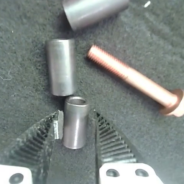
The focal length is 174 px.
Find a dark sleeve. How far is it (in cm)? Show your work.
Position in the image: (75, 127)
Endpoints: (74, 149), (77, 96)
Size in the image = sqrt((77 - 74)**2 + (149 - 96)**2) = 53 px
True size ~ 3.8 cm
Depth = focal length * true size / size in the image = 174 * 3.8 / 53 = 12.5 cm
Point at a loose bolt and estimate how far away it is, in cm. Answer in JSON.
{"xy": [135, 80], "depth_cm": 11.9}
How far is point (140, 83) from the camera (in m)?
0.119
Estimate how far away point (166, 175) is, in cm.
15.4
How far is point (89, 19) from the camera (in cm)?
10.1
